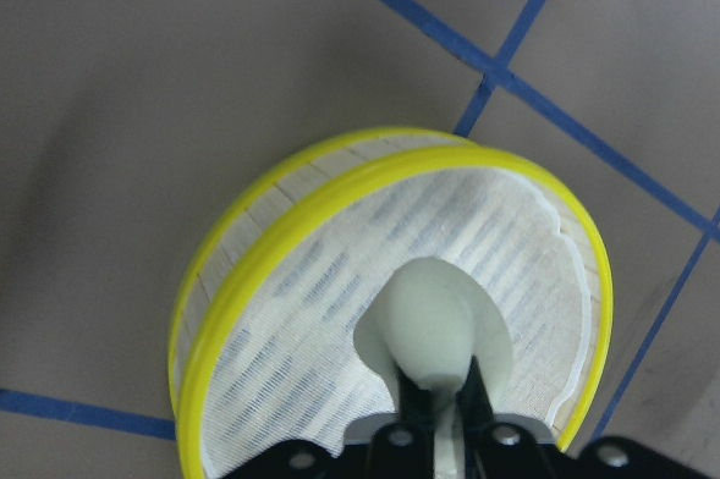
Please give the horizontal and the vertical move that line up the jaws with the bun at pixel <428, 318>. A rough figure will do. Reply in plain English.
Just 2 millimetres to the left and 22 millimetres up.

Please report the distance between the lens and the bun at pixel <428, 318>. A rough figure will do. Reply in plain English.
Roughly 155 millimetres from the viewpoint.

